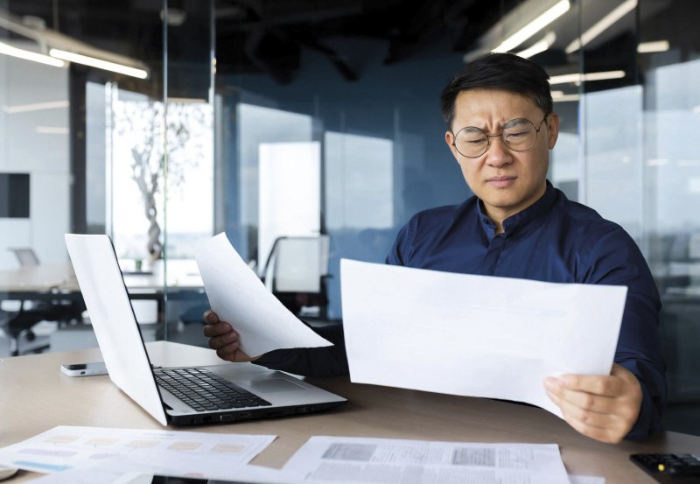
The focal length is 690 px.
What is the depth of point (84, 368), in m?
1.635
